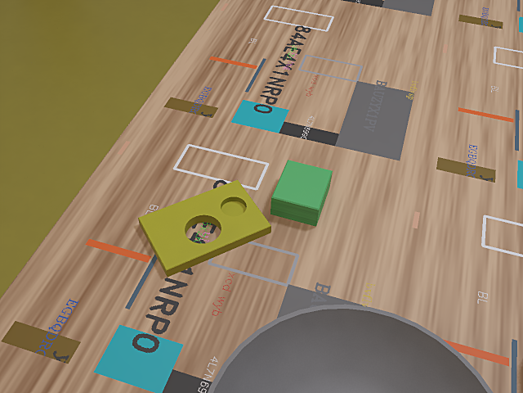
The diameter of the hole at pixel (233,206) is 0.021 metres.
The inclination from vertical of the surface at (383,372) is 53°.
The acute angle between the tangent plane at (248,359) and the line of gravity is 33°.
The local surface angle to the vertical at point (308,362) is 53°.
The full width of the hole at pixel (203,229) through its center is 0.028 metres.
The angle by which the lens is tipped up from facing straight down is 42°.
